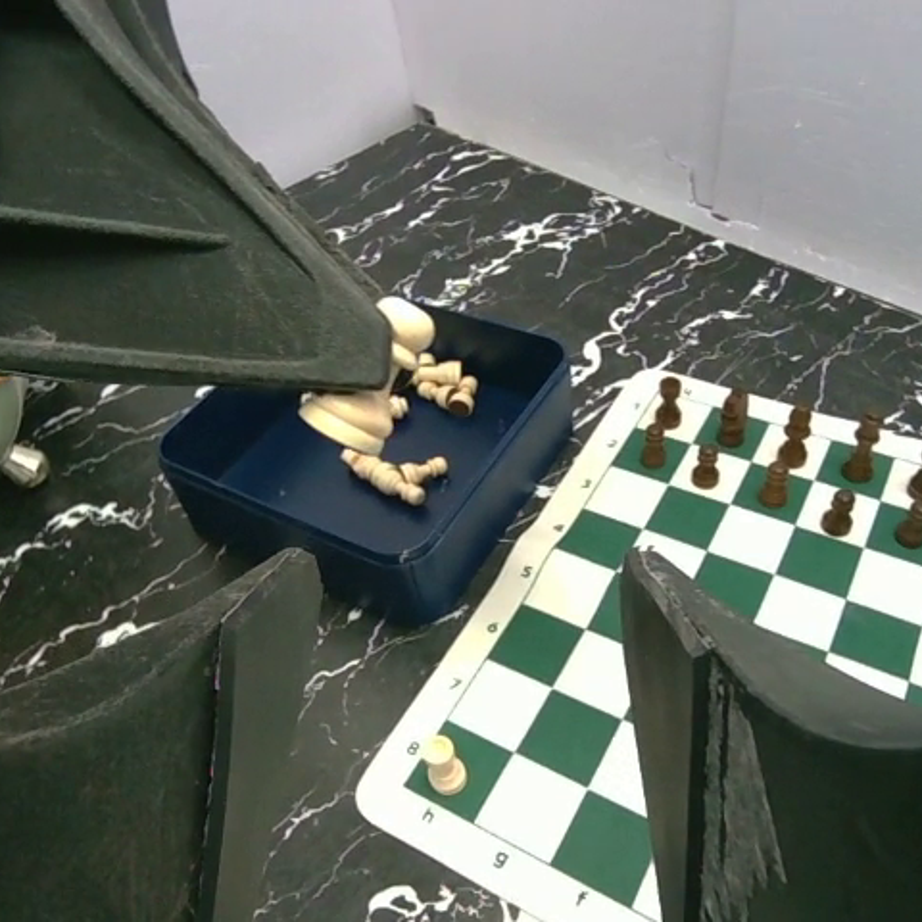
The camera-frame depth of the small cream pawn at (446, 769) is 36 centimeters.
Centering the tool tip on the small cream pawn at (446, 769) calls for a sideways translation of 2 centimeters to the left.
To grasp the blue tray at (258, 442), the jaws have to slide left.
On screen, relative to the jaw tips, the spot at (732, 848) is lower.
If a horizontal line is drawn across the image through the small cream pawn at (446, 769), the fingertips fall above it.
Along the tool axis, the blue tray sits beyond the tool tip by 28 centimeters.
